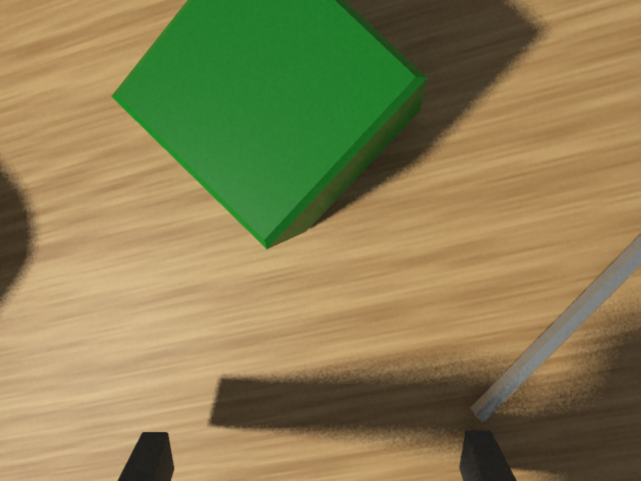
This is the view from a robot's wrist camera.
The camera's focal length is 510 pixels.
The spot at x=561, y=311 appears at a camera distance of 12.9 centimetres.
From the viewpoint of this photo, the cube located at x=272, y=104 is 9.3 centimetres away.
A string stretched from the cube located at x=272, y=104 to the spot at x=97, y=153 would measure 7.6 centimetres.
distance from the spot at x=456, y=90 to the spot at x=490, y=283 is roughly 4.9 centimetres
Measured from the camera, the spot at x=97, y=153 is 14.5 centimetres away.
